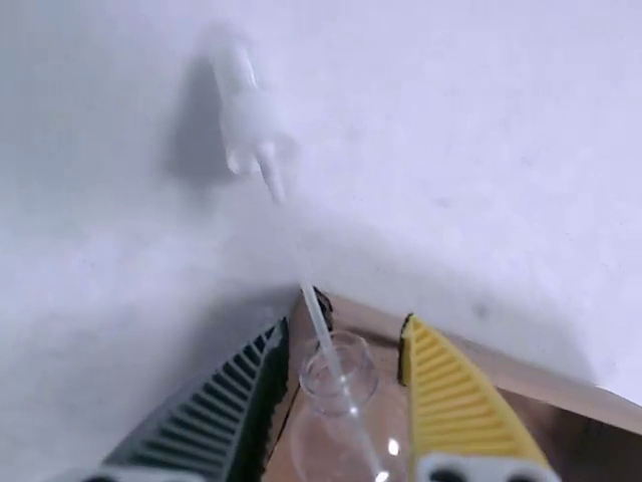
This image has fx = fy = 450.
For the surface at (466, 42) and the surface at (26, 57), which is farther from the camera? Farther: the surface at (466, 42)
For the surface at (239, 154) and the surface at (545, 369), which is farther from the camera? Farther: the surface at (545, 369)
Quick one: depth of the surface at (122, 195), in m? The surface at (122, 195) sits about 0.172 meters away.
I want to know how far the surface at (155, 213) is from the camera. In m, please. The depth is 0.175 meters.
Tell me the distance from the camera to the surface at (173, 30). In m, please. Roughly 0.171 meters from the viewpoint.
